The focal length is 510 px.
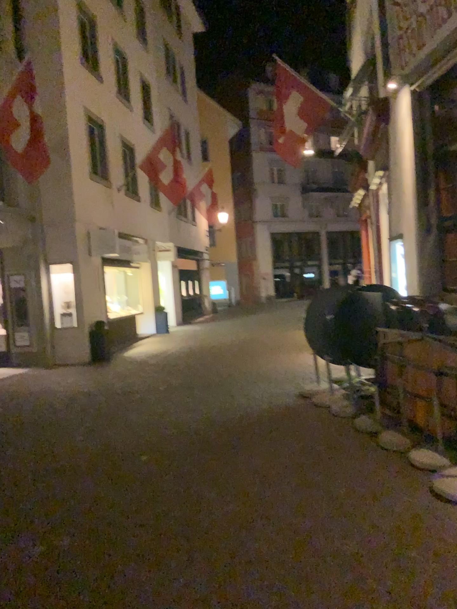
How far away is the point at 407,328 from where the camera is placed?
14.7 feet

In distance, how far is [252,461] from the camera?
4.00 m

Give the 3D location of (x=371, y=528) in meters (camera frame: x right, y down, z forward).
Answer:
(0.79, 1.27, 2.80)

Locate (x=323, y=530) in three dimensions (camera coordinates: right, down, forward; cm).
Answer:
(54, 131, 285)

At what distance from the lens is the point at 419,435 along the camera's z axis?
12.7ft

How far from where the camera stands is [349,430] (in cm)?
438

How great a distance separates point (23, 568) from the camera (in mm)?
2900

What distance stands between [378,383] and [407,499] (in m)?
1.76

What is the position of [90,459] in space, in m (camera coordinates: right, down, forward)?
(-1.23, 1.45, 4.56)

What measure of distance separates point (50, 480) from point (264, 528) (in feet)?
6.78

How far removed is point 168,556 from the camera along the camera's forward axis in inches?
111

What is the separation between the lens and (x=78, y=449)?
4.87m

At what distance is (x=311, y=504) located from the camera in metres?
3.17

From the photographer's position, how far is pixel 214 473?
385 cm
